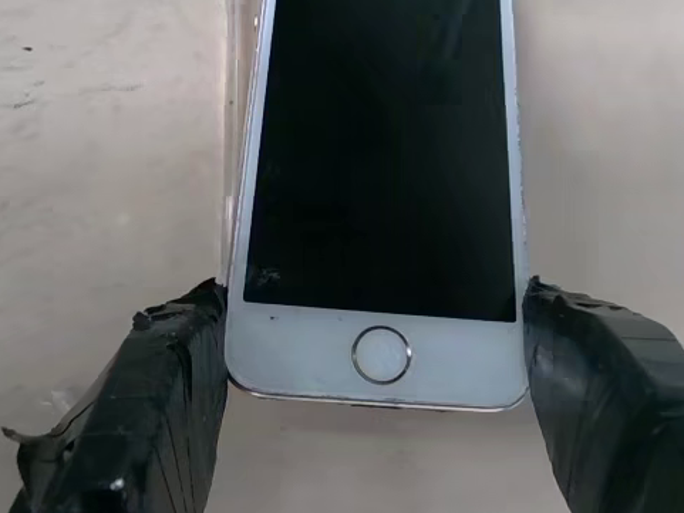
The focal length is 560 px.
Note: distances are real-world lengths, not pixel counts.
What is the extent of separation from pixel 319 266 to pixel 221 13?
0.248 ft

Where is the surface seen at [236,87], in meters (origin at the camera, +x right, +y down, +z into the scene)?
(-0.025, -0.040, 0.133)

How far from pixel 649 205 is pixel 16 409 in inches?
6.05

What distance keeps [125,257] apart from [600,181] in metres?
0.115

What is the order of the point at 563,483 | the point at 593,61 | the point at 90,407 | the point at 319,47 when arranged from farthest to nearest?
the point at 593,61, the point at 319,47, the point at 563,483, the point at 90,407

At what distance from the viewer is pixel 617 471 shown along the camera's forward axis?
6.8cm

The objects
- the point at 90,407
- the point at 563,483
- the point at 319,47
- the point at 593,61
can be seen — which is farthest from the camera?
the point at 593,61

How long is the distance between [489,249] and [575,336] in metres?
0.028

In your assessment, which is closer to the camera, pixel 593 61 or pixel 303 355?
pixel 303 355

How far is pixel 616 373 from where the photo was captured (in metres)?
0.069

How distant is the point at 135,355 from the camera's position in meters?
0.068

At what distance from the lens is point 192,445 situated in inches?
2.86

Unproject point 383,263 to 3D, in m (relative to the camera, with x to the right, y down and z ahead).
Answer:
(0.007, 0.001, 0.102)

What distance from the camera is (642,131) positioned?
0.485ft

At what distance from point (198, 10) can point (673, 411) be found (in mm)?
128

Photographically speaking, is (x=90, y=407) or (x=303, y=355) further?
(x=303, y=355)

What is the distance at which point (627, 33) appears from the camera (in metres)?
0.153

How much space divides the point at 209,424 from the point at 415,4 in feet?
0.303

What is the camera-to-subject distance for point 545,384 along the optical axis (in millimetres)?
93

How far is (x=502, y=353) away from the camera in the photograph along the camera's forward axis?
9.9 cm

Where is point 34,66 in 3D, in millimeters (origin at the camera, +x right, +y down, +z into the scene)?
(-71, -44, 127)

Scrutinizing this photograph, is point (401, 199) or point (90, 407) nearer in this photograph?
point (90, 407)

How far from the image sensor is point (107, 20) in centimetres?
13.1
